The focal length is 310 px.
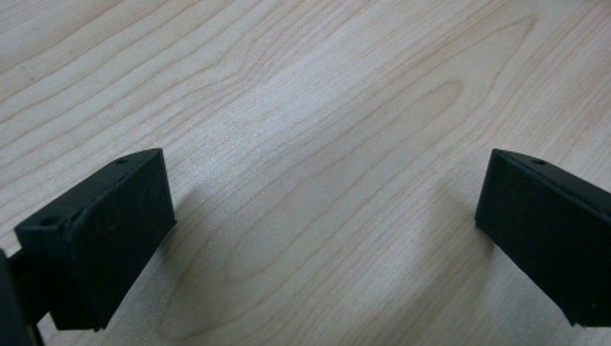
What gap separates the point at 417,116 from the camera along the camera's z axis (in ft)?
0.358

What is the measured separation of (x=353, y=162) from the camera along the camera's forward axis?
0.337ft

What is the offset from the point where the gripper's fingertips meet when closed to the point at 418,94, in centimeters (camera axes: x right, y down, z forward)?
(3.6, -2.4, 0.5)

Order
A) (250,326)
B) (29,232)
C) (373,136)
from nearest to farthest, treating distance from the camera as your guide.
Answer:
1. (29,232)
2. (250,326)
3. (373,136)

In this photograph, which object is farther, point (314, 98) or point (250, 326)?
point (314, 98)

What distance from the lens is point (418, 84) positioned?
114mm

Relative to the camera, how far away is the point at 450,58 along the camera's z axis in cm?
11.8

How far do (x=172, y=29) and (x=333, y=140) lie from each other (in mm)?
78

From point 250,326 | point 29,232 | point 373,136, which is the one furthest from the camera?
point 373,136

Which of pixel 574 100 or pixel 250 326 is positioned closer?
pixel 250 326

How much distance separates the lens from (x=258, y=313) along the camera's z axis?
0.086 meters

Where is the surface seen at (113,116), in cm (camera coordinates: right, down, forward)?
(-6.7, -2.0, 10.8)

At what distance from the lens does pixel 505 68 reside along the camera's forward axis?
0.383 feet

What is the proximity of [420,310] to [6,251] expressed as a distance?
12.1 cm

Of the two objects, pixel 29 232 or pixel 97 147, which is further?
pixel 97 147

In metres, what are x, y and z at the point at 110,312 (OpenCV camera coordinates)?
(-0.036, 0.025, 0.057)

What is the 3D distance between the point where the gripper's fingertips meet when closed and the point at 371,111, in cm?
2.5

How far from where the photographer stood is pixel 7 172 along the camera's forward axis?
100 millimetres

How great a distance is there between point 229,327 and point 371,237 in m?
0.047

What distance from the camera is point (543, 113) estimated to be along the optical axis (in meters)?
0.110

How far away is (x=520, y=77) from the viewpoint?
11.6 centimetres

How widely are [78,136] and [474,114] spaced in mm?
137

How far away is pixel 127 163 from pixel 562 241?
92 mm

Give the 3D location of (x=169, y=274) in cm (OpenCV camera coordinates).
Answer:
(-3.9, 2.9, 9.0)

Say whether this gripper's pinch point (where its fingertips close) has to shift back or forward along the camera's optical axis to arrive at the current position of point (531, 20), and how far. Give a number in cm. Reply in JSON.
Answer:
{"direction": "forward", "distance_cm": 1.8}

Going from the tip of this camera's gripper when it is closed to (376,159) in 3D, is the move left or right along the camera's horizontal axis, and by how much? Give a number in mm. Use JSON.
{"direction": "right", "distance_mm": 19}
